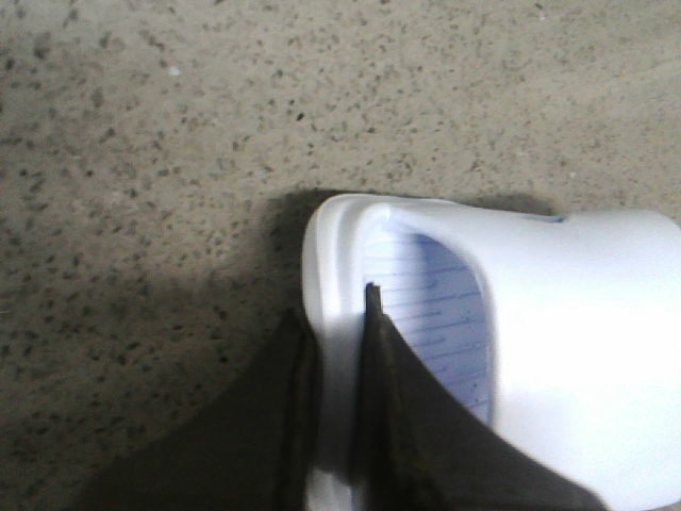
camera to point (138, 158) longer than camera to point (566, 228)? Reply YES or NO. NO.
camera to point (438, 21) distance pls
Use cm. 18.4 centimeters.
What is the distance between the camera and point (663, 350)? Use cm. 14.2 centimeters.
